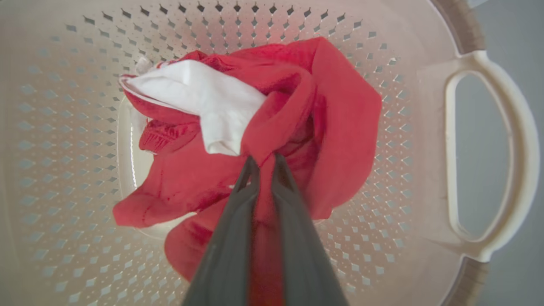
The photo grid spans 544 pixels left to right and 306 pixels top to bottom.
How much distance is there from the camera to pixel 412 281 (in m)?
0.144

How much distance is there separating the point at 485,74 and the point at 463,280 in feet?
0.411

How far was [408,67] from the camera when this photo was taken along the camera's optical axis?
0.157m

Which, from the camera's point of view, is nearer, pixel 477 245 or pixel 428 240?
pixel 477 245

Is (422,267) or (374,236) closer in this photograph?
(422,267)

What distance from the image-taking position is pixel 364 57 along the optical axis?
180mm

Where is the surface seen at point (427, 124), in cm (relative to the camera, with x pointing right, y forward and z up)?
(11.7, 15.5, 1.7)

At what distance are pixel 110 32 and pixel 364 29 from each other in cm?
19.6

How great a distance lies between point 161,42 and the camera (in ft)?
0.601

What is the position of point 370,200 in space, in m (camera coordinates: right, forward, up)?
(0.098, 0.205, -0.052)

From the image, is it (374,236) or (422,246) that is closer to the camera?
(422,246)

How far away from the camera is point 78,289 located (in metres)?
0.152

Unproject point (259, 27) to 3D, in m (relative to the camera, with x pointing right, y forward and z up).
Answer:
(-0.009, 0.172, 0.099)

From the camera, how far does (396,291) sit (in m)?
0.148

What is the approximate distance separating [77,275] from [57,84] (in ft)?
0.490

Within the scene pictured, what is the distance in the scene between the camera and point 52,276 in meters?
0.142

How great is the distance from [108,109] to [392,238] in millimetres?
282

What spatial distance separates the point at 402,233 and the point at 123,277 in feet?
0.784

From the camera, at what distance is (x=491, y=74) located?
11.4 cm

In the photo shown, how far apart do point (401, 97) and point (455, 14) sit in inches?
2.55

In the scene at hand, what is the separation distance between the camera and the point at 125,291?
169 millimetres
